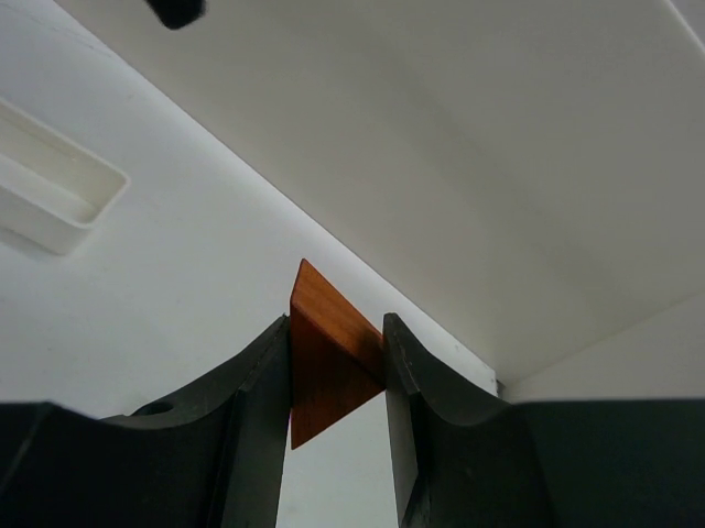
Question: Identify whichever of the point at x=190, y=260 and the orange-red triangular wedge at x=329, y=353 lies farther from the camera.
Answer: the point at x=190, y=260

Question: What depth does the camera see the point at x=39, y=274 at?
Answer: Roughly 40.1 centimetres from the viewpoint.

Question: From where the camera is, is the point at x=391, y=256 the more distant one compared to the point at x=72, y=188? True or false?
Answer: true

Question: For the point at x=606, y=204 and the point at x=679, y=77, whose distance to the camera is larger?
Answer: Looks like the point at x=606, y=204.

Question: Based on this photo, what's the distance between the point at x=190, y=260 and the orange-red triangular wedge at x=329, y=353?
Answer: About 44.2 centimetres.

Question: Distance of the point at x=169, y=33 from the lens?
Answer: It's roughly 62.9 centimetres from the lens.

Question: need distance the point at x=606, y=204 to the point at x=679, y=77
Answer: Roughly 18.2 centimetres in a straight line.

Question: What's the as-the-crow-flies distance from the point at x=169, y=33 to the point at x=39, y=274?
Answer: It's about 41.7 centimetres.

